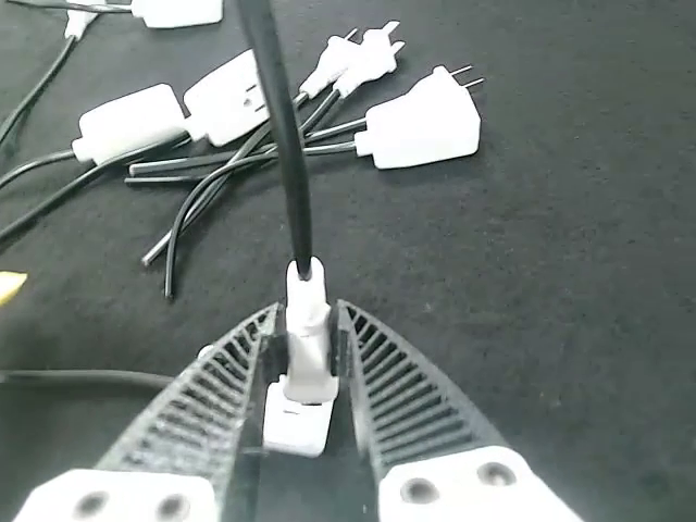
For the spot at (151, 98) and the spot at (486, 325), which is farther from the camera? Reply in plain English. The farther one is the spot at (151, 98).
Check the photo: how much farther is the spot at (598, 97) than the spot at (87, 320) (centimeters)? Reply in plain English. About 4.0 cm.
Report the point-to-point distance between the spot at (87, 320) and the spot at (151, 98). Answer in centimeters. Reply in plain English. They're about 11.4 cm apart.
